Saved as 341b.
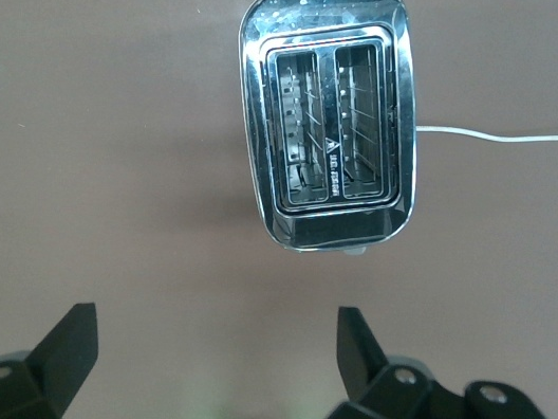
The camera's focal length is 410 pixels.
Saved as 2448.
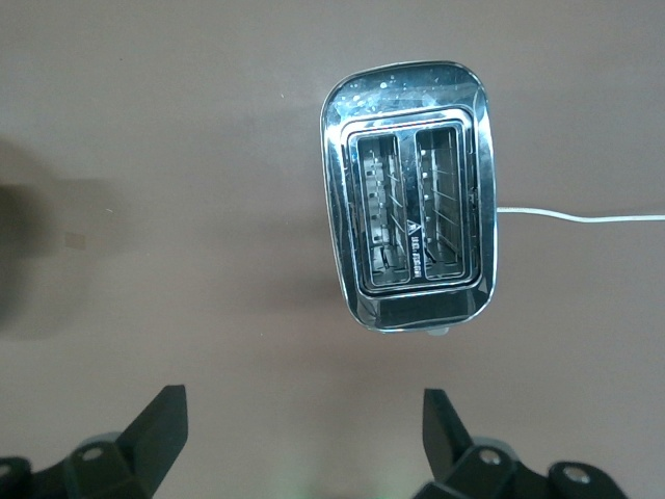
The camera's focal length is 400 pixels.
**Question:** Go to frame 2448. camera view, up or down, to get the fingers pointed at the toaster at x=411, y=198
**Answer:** Up.

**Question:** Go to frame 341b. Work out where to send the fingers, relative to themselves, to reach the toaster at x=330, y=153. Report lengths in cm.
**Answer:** 9.0 centimeters to the right / 4.6 centimeters up / 22.3 centimeters forward.

